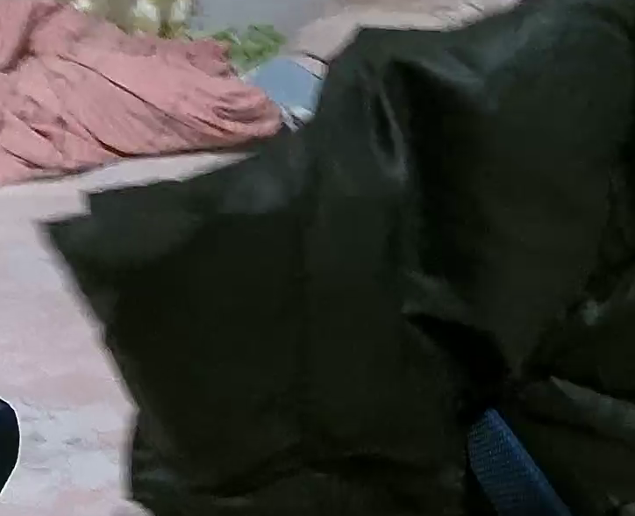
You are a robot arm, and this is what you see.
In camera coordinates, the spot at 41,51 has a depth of 702 millimetres.
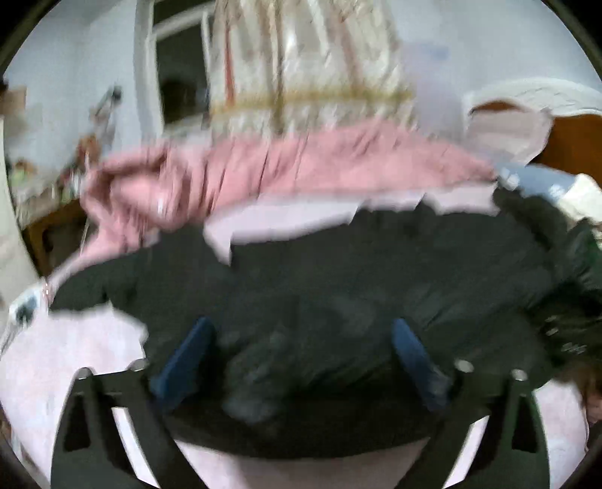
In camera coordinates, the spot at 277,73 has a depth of 984 millimetres.
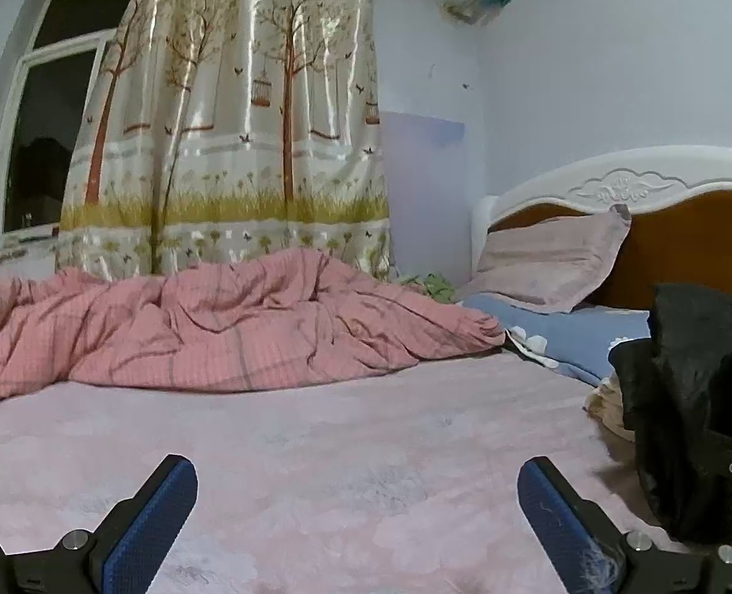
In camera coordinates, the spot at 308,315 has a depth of 664 millimetres.
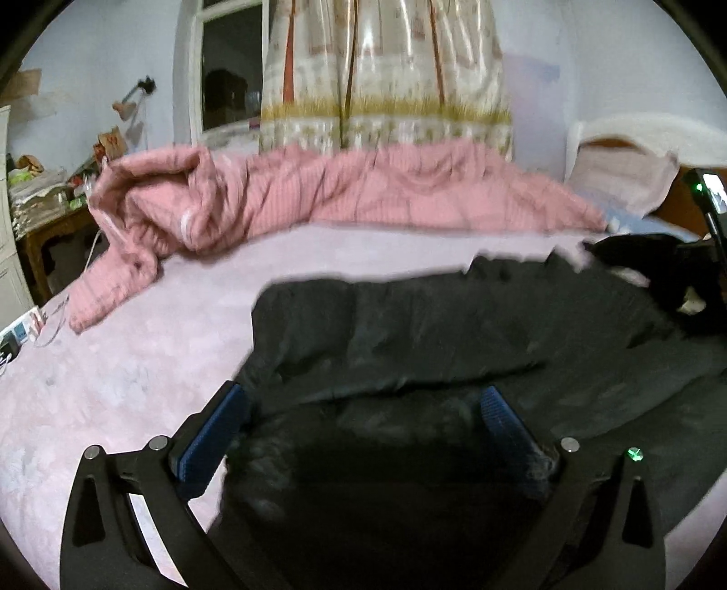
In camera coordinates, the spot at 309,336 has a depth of 165 millimetres.
